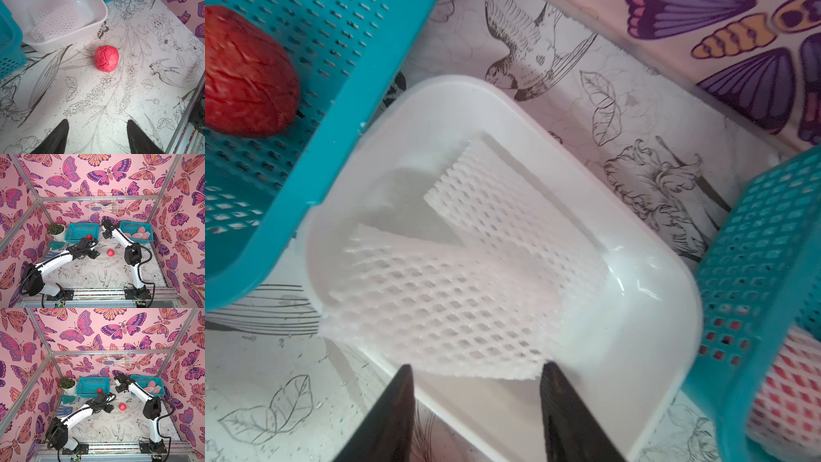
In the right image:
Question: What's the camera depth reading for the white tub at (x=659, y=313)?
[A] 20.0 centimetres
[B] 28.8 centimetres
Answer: A

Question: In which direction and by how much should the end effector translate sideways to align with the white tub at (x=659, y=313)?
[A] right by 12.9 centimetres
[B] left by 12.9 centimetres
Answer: A

